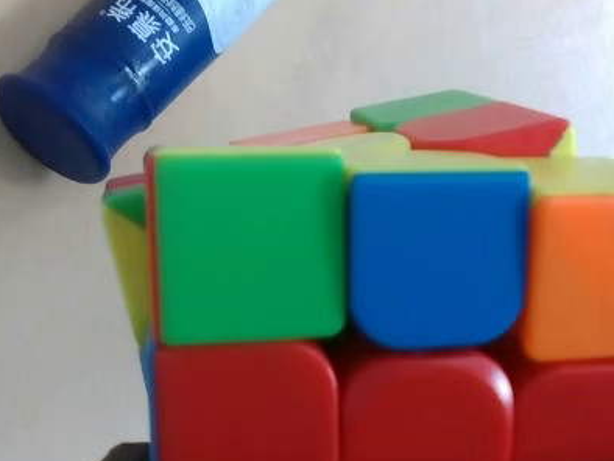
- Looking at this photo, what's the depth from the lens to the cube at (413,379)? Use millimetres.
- 85 millimetres.
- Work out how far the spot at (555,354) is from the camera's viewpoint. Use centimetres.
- 8.7 centimetres.
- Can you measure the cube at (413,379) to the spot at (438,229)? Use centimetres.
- 1.4 centimetres.
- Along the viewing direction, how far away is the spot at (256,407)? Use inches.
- 3.3 inches.
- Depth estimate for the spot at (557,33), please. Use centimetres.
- 58.7 centimetres.
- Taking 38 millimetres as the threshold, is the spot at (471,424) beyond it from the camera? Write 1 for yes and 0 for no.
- 1
